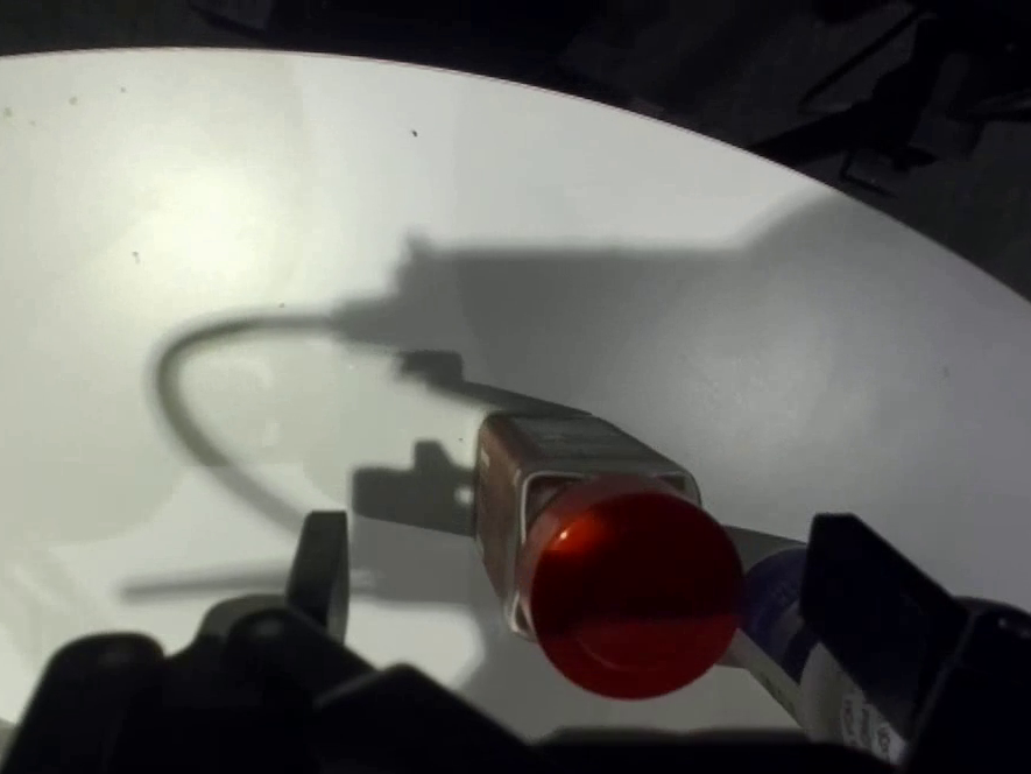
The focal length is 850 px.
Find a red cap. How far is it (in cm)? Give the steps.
Location: (629, 563)
Endpoints: (520, 587), (740, 587)
Apparent span = 740 - 520 = 220 px
Actual span ~ 4.4 cm
Distance from the camera = focal length * actual span / apparent span = 850 * 4.4 / 220 = 17.0 cm
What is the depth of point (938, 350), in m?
0.273
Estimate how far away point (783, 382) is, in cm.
27.3
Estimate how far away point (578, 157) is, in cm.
25.7
